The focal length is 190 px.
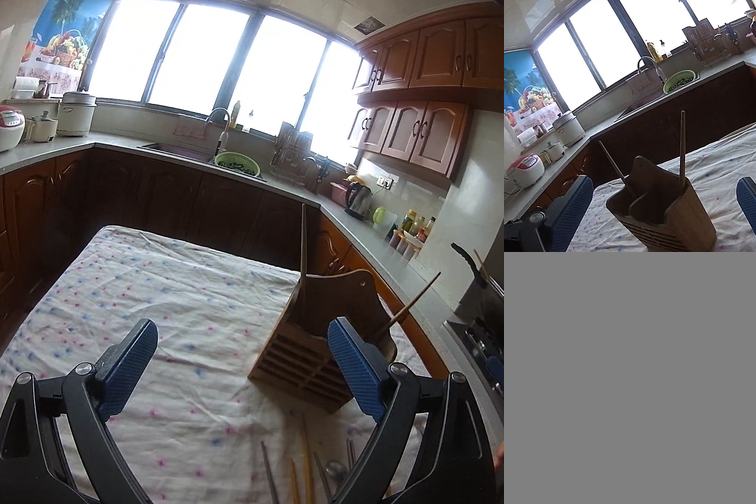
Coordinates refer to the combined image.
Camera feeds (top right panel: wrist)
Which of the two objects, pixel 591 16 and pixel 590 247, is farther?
pixel 591 16

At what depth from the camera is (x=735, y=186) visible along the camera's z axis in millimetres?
340

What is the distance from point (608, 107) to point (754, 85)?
1.566 metres

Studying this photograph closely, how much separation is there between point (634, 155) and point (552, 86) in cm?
162.4

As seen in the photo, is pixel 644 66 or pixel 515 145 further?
pixel 644 66

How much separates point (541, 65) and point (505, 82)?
2.297 feet

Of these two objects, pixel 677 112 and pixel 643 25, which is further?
pixel 643 25

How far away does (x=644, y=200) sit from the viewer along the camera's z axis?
0.905ft

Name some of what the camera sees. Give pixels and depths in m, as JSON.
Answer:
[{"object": "holder", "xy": [665, 217], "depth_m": 0.211}]

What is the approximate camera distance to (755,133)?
0.440 m

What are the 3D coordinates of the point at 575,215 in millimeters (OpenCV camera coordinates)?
(-32, 49, 96)

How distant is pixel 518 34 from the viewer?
74.90 inches

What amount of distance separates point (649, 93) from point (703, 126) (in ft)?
2.516

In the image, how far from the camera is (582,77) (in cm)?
238.2

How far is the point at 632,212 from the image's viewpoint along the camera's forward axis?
0.264m

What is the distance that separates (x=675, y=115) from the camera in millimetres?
1403

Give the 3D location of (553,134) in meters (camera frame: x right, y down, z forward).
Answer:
(-0.878, 0.091, 2.068)

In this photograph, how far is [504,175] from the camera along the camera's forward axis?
4.526 feet
